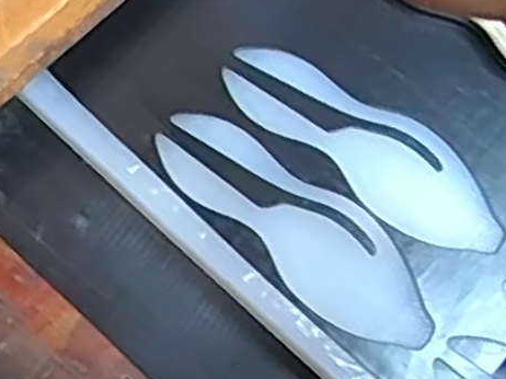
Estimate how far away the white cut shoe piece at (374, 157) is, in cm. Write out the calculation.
Edges: (235, 49), (499, 246)
True span ≈ 29.2 cm
Span in the image = √((499 − 235)² + (246 − 49)²) = 329 px
Focal length ≈ 820 px
Distance = focal length × true span / span in the image = 820 × 29.2 / 329 = 72.8 cm
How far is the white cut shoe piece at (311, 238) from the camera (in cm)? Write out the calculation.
Edges: (177, 114), (426, 344)
True span ≈ 28.9 cm
Span in the image = √((426 − 177)² + (344 − 114)²) = 339 px
Distance = focal length × true span / span in the image = 820 × 28.9 / 339 = 69.9 cm
